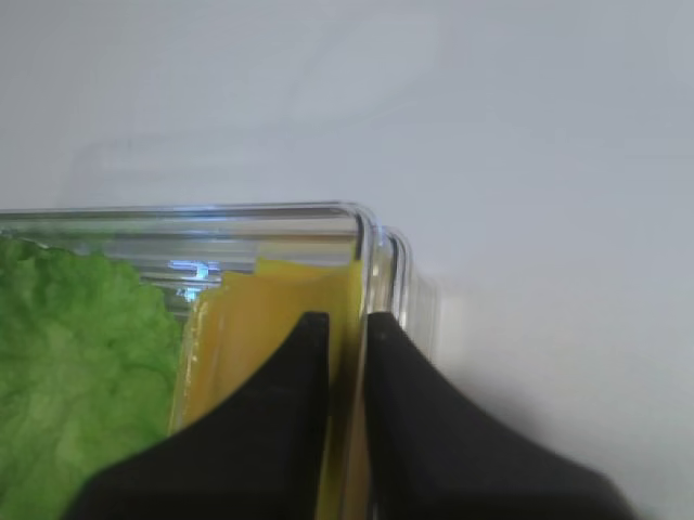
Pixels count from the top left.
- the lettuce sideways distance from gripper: 4.1 inches to the left.
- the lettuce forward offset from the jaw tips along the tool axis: 3.2 inches.
